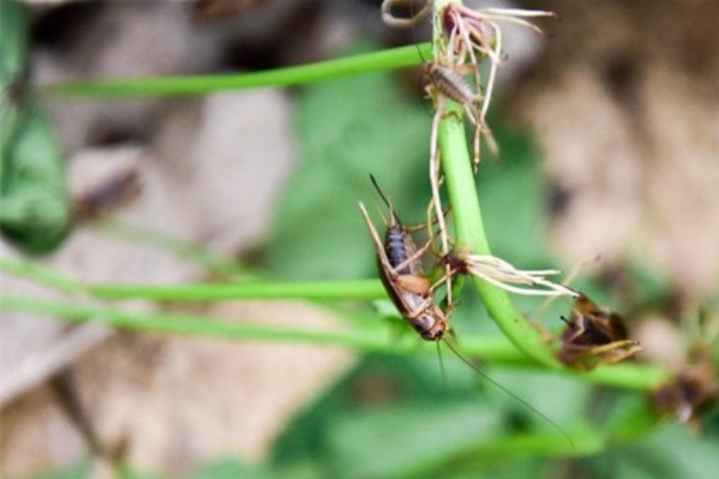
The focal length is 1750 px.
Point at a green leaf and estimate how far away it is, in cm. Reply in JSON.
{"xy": [343, 174], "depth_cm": 28.4}
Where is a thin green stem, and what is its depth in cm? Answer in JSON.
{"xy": [242, 79], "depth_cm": 21.5}
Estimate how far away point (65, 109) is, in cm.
25.9
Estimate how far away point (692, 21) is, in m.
0.320
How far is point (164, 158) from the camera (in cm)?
27.5
